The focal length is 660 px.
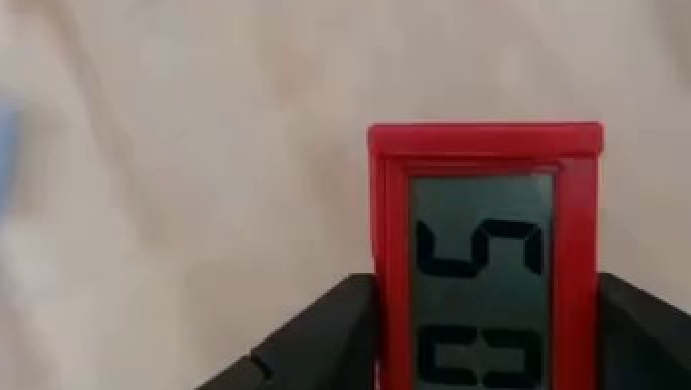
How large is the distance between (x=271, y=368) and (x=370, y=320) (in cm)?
2.3

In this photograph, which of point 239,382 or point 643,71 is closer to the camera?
point 239,382

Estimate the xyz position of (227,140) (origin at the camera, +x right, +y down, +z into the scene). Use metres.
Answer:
(-0.032, -0.015, 0.184)

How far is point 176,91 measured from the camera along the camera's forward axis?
0.19 m

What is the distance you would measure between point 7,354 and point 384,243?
15.6cm

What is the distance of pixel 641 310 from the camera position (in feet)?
0.28

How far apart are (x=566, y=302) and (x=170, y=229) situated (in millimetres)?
124

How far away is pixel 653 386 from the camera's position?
0.08 meters

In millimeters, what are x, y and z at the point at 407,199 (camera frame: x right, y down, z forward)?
(10, 1, 104)

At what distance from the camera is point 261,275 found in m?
0.18

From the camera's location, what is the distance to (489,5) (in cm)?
16.1

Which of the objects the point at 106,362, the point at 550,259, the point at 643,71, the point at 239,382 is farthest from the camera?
the point at 106,362

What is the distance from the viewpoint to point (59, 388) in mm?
205

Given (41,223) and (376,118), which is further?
(41,223)

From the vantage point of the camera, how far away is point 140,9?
0.616ft

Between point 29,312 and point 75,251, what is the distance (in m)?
0.03

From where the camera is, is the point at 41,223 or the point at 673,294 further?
the point at 41,223

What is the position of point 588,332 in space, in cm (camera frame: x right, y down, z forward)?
(3.8, 2.1, 9.7)

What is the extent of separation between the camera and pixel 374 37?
0.17 meters

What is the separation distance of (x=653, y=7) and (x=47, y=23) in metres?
0.17

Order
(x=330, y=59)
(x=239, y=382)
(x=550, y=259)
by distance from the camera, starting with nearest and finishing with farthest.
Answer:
(x=239, y=382)
(x=550, y=259)
(x=330, y=59)

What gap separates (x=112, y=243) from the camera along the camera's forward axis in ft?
0.64

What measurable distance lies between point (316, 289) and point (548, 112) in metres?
0.08
